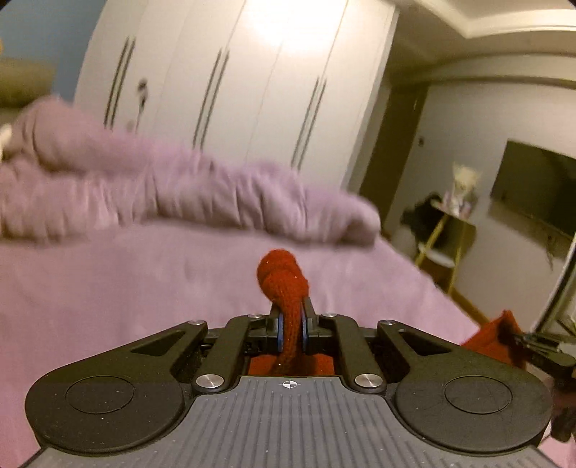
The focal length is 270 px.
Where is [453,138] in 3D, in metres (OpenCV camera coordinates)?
(1.732, -1.052, 2.326)

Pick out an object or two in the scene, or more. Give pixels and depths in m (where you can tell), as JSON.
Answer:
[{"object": "rumpled purple duvet", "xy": [180, 194], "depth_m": 0.788}, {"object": "bed", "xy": [108, 288], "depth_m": 0.435}, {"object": "wall TV", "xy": [533, 187]}]

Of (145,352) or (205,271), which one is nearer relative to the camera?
(145,352)

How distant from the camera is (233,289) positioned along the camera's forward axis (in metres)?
0.580

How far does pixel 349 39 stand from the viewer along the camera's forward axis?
1.779m

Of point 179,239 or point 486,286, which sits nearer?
point 179,239

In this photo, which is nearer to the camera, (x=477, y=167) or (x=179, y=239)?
(x=179, y=239)

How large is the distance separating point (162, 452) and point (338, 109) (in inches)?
90.84

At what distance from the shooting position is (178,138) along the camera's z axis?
1.851 m

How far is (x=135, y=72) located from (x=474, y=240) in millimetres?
3120

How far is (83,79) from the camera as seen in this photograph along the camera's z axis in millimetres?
1422

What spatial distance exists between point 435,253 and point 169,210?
2170 millimetres

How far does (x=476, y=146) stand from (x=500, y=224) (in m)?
0.816

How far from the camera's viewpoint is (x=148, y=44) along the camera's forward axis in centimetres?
147.2

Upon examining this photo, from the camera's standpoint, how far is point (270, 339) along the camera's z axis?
0.100m

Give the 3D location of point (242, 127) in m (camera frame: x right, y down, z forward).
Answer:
(-0.353, -0.842, 1.937)

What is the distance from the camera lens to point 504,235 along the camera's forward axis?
65.71 inches

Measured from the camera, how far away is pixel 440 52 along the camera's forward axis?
215.5cm
